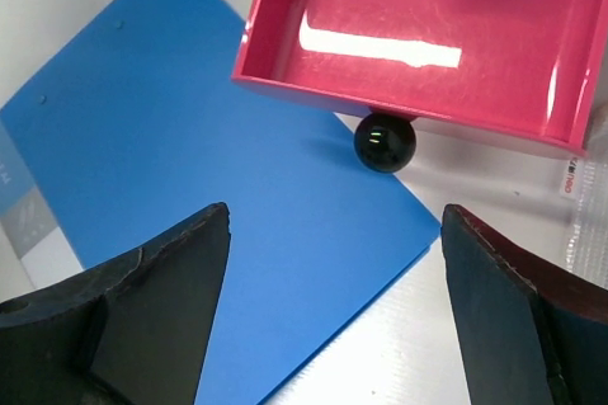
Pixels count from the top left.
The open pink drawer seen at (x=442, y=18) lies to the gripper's right.
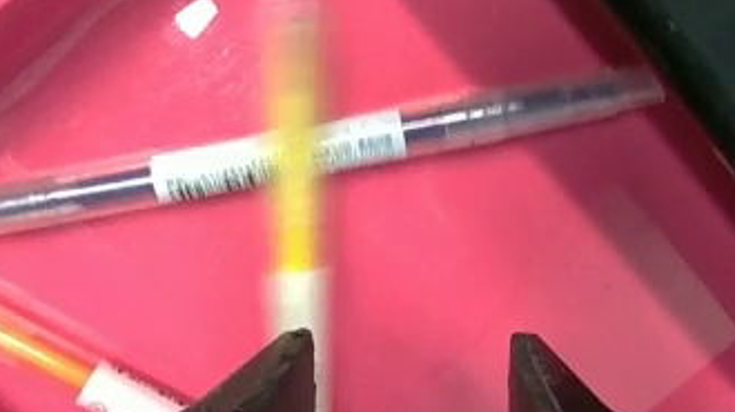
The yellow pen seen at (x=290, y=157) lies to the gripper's left.
